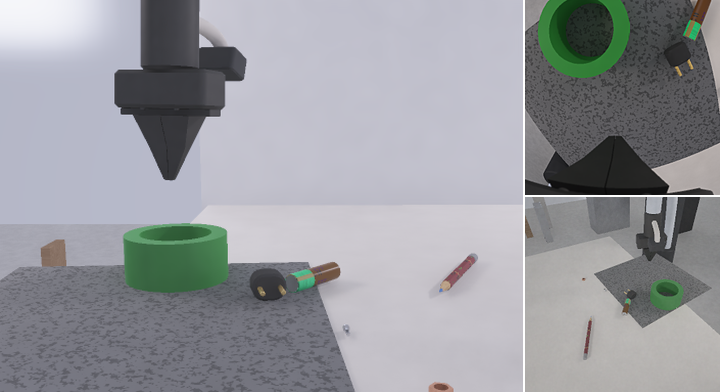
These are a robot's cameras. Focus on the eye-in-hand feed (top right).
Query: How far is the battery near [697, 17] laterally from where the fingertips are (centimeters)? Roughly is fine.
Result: 10 cm right
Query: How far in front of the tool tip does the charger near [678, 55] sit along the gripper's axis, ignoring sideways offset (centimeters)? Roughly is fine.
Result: 9 cm
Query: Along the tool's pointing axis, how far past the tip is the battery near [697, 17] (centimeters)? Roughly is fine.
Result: 9 cm
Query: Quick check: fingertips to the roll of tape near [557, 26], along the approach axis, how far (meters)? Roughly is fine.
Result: 0.09 m
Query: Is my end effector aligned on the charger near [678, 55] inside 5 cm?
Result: no
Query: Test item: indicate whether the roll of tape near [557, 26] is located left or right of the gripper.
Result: left
